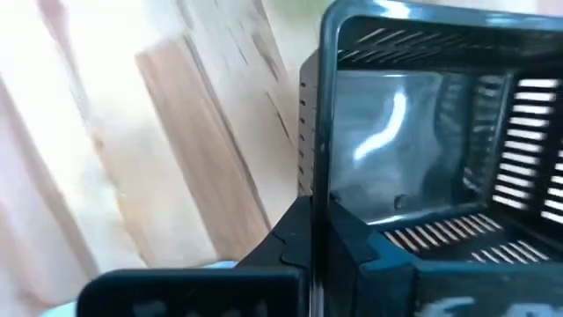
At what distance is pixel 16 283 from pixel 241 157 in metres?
0.200

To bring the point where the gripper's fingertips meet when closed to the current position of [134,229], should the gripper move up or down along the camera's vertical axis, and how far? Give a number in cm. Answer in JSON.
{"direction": "down", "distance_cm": 3.1}

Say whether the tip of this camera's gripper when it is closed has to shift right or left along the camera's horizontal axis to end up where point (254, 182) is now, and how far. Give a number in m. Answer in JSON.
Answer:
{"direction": "left", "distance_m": 0.031}

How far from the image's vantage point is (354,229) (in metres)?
0.077

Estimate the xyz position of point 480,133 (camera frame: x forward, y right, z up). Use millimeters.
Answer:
(183, 125, 17)

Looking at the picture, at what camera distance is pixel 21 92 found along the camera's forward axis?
0.189m

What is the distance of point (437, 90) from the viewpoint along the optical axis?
17.2 cm

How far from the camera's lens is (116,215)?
0.659ft

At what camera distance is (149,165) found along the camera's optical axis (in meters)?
0.194

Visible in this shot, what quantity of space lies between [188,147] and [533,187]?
0.215 meters

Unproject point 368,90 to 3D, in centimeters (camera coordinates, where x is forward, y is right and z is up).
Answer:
(16.2, 4.7, 3.9)

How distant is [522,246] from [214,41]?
21.5 centimetres

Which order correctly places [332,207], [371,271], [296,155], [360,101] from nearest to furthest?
[371,271] → [332,207] → [360,101] → [296,155]

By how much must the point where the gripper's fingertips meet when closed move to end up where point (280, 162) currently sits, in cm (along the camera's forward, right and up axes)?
(8.0, -1.4, 1.7)

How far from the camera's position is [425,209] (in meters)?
0.187

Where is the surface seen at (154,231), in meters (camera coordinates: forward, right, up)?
(0.202, -0.093, -0.051)

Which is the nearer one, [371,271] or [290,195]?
[371,271]

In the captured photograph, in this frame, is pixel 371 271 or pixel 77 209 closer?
pixel 371 271

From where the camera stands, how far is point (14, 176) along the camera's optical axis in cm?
19.9

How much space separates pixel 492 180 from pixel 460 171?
2.4 centimetres

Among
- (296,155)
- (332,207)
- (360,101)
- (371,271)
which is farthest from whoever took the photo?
(296,155)

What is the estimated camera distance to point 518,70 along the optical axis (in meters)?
0.172

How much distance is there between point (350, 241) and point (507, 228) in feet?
0.517

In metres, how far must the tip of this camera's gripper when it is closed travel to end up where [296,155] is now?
0.082

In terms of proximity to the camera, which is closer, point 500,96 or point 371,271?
point 371,271

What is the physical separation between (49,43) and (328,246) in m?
0.217

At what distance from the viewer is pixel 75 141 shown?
0.193 meters
